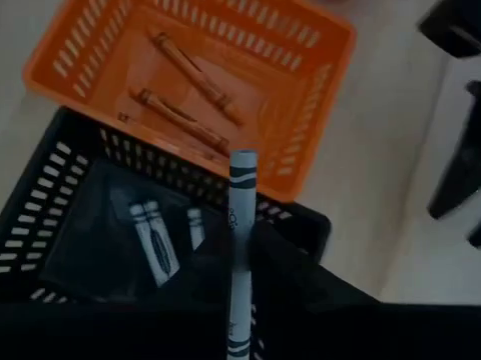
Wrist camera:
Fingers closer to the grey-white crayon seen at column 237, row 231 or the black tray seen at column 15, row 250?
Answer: The grey-white crayon.
